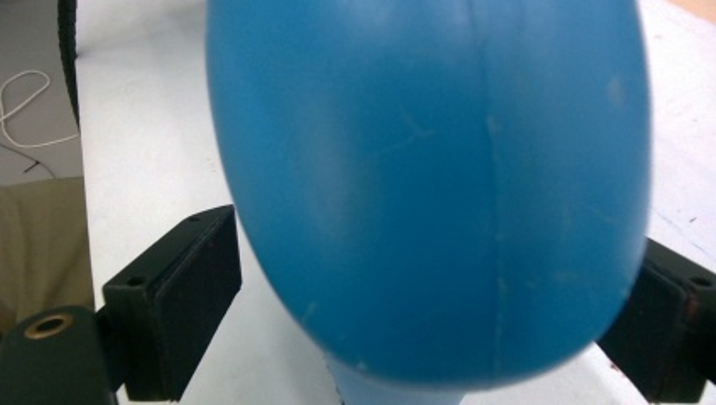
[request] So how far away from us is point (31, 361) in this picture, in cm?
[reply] Maybe 5 centimetres.
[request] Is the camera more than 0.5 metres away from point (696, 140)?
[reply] No.
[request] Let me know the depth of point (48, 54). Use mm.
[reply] Approximately 1385 millimetres.
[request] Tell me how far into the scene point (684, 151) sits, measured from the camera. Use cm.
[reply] Estimated at 23 centimetres.
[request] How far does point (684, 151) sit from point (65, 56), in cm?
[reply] Best guess: 48 centimetres.
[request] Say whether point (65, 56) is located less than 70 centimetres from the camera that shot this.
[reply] Yes.
